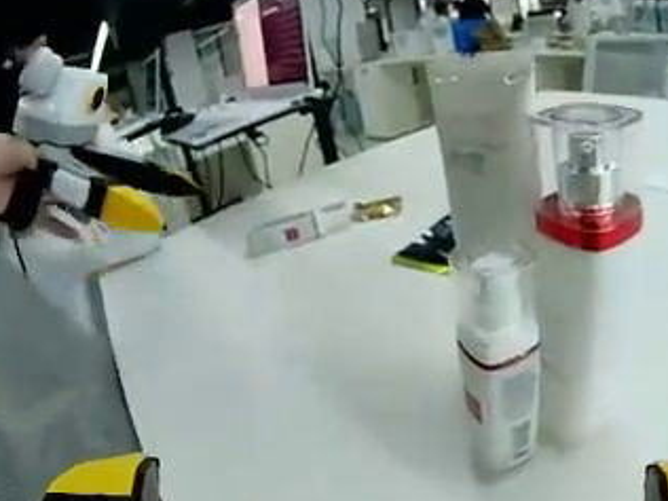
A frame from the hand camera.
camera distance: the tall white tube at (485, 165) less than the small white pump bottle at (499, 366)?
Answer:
no
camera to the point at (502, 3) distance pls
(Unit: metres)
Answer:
Close to 4.860 metres.
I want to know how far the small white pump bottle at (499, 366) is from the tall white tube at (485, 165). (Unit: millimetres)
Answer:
That's roughly 86 millimetres.
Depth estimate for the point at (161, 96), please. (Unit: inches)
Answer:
It's 59.5 inches away.
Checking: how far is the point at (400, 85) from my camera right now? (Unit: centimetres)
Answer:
Roughly 383.0 centimetres.
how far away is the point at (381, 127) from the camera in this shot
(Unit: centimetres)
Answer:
398.2 centimetres from the camera.
